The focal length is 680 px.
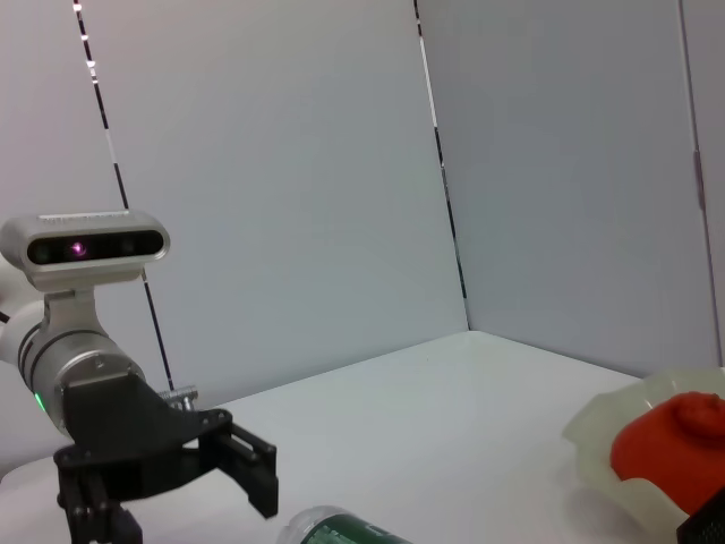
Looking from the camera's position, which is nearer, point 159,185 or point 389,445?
point 389,445

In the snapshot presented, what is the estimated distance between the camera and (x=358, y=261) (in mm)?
903

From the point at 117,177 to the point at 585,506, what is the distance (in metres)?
0.61

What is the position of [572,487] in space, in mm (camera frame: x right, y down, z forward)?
(145, 154, 496)

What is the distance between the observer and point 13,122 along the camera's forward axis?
75.8 cm

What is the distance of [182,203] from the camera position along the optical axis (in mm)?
826

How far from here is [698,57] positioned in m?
0.54

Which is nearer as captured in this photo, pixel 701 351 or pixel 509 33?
pixel 701 351

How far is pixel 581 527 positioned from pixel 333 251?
1.700 ft

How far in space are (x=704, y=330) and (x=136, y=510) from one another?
0.51 m

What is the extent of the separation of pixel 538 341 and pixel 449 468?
30.7 centimetres

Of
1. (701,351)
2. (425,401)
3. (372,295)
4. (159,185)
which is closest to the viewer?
(701,351)

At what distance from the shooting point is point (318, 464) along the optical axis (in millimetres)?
619

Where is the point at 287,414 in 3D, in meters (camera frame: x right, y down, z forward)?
(-0.093, 0.157, 0.764)

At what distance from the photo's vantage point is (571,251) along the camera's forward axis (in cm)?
72.9

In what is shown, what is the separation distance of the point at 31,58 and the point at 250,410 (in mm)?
459

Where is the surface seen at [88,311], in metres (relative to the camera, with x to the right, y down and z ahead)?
(-0.177, 0.024, 0.434)

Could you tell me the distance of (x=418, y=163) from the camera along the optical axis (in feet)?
3.00

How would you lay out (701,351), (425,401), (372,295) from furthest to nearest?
(372,295), (425,401), (701,351)

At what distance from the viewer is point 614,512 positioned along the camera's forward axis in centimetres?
45.6

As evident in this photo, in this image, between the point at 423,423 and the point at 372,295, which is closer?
the point at 423,423

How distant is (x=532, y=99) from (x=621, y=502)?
0.45 meters

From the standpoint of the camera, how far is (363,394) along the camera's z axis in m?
0.78
